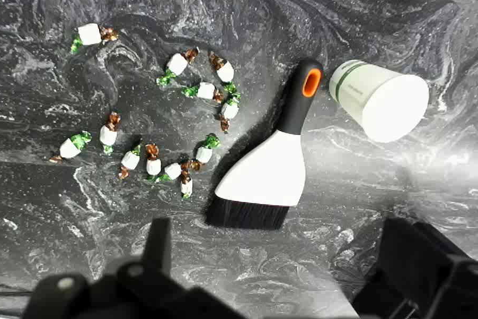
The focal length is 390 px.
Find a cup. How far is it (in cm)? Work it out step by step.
Pixel: (380, 95)
Opposite edges: (329, 90), (423, 115)
Size in the image = sqrt((423 - 329)^2 + (115 - 90)^2) = 97 px
Actual size: about 12.3 cm
Depth = focal length * actual size / size in the image = 390 * 12.3 / 97 = 49.5 cm
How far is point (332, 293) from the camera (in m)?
0.867
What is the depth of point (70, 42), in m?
0.445
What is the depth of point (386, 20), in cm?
52.5
